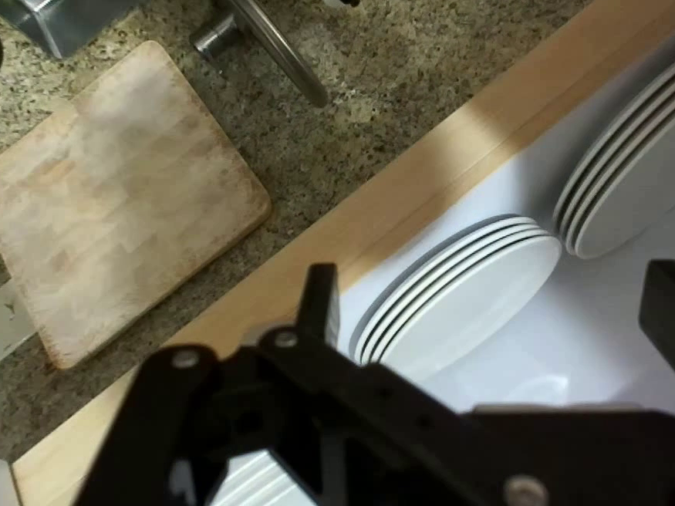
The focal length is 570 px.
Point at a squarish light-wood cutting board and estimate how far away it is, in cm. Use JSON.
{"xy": [124, 197], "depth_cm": 80.4}
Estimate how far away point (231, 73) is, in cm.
88.5
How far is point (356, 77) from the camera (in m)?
0.826
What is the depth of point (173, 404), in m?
0.094
